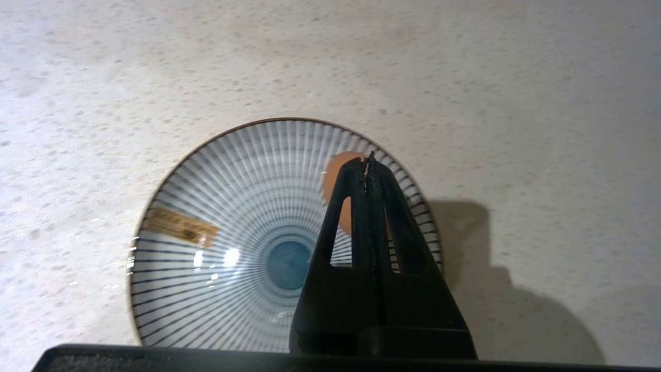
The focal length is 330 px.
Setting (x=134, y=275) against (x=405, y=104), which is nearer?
(x=134, y=275)

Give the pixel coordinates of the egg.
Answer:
[332,175]

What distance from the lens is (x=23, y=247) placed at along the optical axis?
0.704 ft

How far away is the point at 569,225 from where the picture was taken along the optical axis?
248mm

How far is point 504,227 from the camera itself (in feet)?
0.797

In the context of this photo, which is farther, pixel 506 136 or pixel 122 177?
pixel 506 136

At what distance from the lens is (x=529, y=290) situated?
236 millimetres

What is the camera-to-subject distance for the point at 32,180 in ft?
0.729

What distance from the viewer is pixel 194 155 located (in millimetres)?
203

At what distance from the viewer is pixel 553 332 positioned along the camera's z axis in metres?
0.232

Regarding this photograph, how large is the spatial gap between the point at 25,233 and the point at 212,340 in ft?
0.470

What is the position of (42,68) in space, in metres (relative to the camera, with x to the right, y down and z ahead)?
(-0.206, -0.082, 0.235)

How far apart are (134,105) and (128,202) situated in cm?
7.0

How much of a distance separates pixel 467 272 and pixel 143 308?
0.208 meters

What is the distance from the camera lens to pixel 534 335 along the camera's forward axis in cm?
23.0

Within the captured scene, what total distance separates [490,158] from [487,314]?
4.43 inches

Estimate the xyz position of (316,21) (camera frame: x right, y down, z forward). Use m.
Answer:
(-0.012, -0.127, 0.260)

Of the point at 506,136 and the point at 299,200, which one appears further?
the point at 506,136
